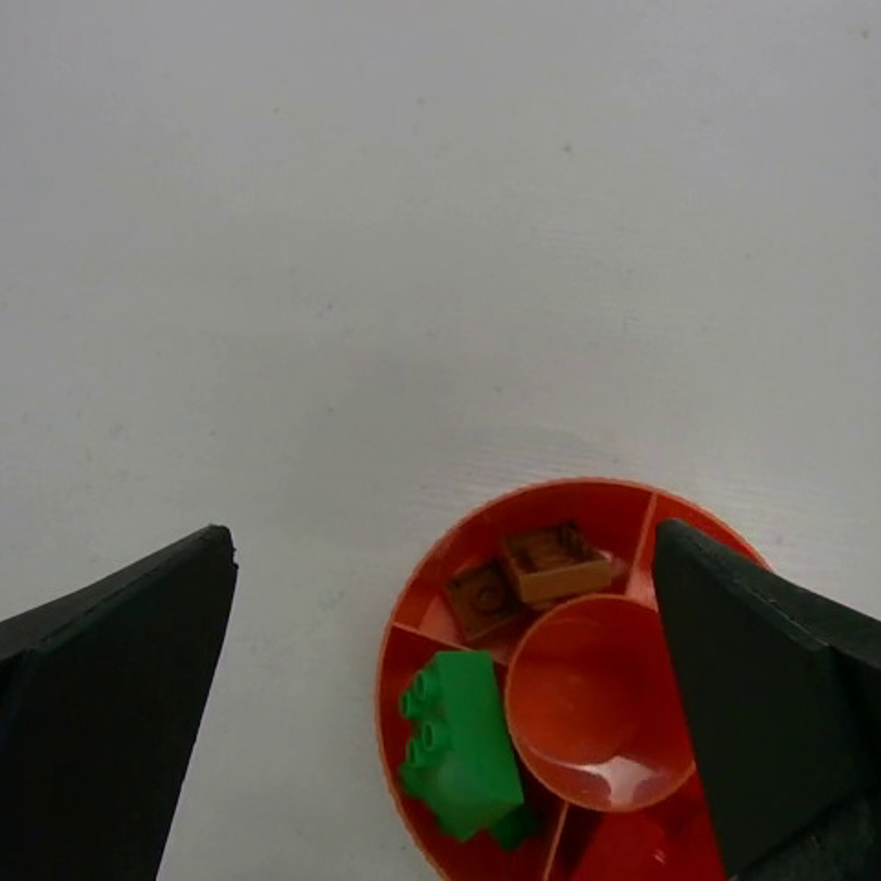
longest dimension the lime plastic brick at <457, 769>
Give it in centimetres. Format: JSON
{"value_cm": 5.6}
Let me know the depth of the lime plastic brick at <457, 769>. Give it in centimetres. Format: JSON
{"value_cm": 21.4}
